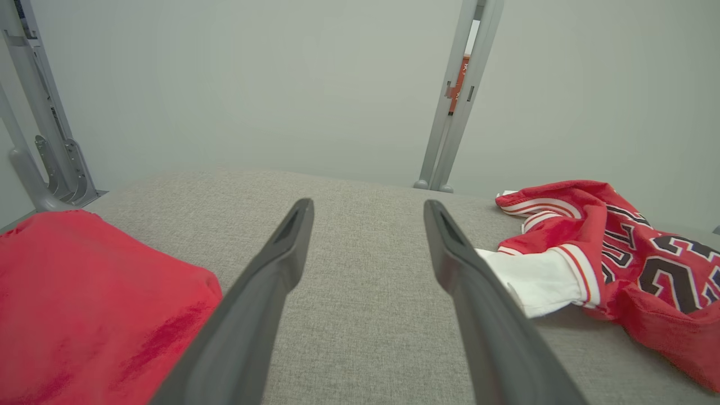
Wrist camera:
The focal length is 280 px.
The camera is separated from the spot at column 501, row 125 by 68 centimeters.
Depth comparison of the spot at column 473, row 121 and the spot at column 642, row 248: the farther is the spot at column 473, row 121.
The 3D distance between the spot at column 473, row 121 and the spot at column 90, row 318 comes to 73 centimeters.
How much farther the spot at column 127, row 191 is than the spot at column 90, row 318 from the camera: 20 centimeters.
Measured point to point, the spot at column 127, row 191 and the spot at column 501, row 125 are 75 centimeters apart.
